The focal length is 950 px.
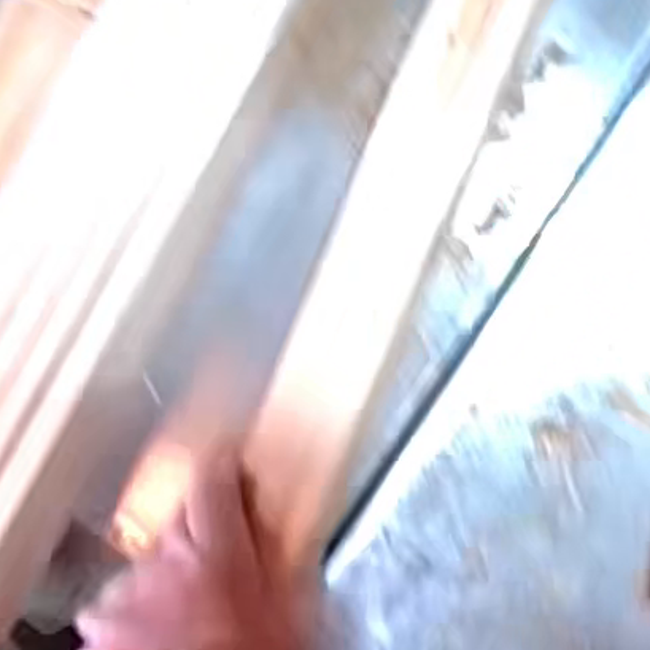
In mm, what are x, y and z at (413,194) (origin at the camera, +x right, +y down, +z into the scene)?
(42, -62, 448)

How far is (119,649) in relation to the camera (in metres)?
0.428

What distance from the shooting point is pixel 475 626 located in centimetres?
53.0

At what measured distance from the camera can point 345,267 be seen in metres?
0.451

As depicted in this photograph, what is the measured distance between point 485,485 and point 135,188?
242mm

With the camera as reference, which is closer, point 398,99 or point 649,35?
point 398,99

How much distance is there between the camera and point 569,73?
0.525 meters

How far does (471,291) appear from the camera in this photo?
533 millimetres

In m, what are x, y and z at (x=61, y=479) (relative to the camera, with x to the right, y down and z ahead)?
(-0.129, 0.075, 0.502)

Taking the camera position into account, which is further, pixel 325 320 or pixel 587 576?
pixel 587 576

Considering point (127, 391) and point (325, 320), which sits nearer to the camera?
point (325, 320)

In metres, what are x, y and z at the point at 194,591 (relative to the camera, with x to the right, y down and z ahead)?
(-0.053, 0.111, 0.422)

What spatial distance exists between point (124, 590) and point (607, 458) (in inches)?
9.99

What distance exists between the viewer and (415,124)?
45.1 centimetres

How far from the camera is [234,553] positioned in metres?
0.433

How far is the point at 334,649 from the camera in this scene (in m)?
0.535

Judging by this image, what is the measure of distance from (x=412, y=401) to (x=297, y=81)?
18.8 cm

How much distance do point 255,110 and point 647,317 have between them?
0.245 meters

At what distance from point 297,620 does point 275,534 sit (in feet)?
0.126

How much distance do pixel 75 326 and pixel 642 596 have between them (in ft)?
1.074

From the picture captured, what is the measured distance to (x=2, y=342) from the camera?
19.25 inches
